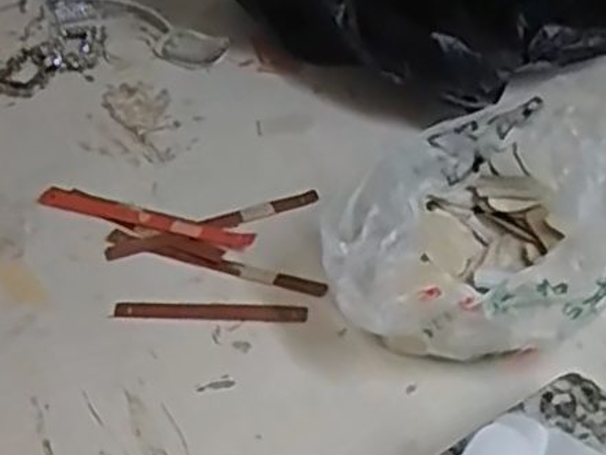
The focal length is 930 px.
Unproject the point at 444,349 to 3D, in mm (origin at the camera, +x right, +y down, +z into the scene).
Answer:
(70, 62, 475)

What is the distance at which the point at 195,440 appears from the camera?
0.461 metres

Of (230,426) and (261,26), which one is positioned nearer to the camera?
(230,426)

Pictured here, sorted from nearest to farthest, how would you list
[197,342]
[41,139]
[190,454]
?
[190,454], [197,342], [41,139]

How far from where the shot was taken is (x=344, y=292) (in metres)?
0.467

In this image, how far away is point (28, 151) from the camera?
630 millimetres

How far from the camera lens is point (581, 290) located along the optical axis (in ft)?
1.535

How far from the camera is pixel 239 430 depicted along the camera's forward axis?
1.514ft

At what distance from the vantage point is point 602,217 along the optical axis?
1.549 feet

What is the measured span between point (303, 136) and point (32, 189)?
0.180 m

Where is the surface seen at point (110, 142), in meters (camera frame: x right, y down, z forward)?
(-0.132, -0.058, 0.633)

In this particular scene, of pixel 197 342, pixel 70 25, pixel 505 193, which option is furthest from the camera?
pixel 70 25

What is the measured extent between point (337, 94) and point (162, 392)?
0.281 metres

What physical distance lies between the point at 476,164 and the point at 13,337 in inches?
11.16

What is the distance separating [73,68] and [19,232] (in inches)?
6.92

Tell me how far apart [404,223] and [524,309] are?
75mm

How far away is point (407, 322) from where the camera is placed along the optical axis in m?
0.469

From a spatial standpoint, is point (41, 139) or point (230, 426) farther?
point (41, 139)

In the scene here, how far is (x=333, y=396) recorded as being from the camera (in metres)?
0.474

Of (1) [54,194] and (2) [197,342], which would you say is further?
(1) [54,194]

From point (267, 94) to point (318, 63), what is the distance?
4.2 centimetres

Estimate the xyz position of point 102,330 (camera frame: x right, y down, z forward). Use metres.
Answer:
(-0.113, 0.058, 0.509)

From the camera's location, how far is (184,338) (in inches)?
19.84
